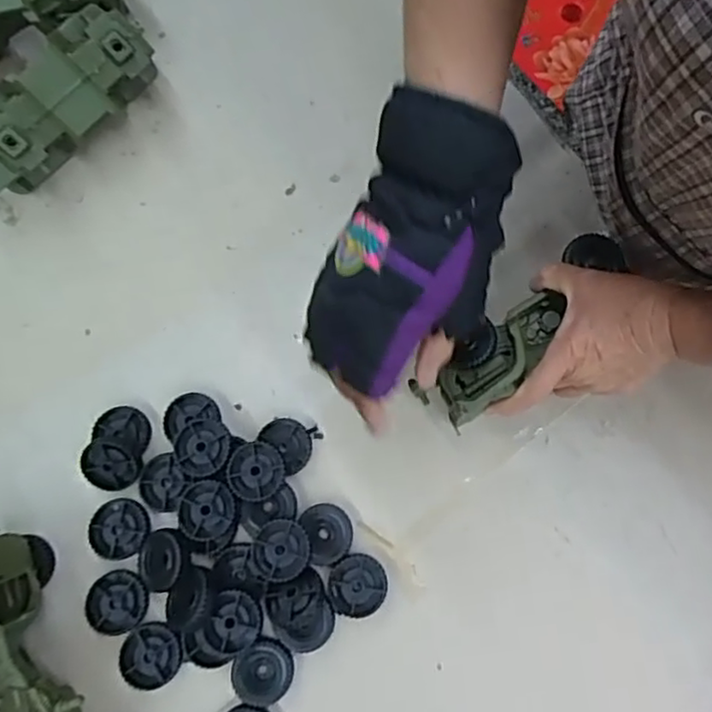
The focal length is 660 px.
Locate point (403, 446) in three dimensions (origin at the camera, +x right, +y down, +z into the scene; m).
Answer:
(0.040, 0.072, 0.547)

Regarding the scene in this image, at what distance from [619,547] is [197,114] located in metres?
0.526

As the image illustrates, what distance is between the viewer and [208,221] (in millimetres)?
592

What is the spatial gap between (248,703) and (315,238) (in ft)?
1.195

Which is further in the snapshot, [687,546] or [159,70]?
[159,70]

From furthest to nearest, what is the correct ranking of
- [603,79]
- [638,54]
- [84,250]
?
[84,250] > [603,79] > [638,54]

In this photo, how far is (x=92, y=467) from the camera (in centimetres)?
55.4

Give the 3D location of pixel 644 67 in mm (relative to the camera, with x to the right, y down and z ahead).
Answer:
(115, -114, 243)

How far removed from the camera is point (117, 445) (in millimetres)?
550

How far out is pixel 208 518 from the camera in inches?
21.03

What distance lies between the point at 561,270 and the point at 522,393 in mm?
93

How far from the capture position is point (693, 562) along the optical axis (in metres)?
0.517

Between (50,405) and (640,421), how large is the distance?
0.484 m

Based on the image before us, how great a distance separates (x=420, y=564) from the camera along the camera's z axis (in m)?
0.530

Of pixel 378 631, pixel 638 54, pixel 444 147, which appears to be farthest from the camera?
pixel 378 631

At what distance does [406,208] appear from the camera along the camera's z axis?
14.85 inches

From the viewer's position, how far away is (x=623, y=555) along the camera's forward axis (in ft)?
1.716

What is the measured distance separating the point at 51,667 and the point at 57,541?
0.090m

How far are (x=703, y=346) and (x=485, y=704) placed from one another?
12.45 inches

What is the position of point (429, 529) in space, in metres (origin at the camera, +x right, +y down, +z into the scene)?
(0.059, 0.135, 0.535)

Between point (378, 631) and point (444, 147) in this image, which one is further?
point (378, 631)

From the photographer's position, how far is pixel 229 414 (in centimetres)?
56.2

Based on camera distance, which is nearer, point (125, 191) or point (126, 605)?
point (126, 605)
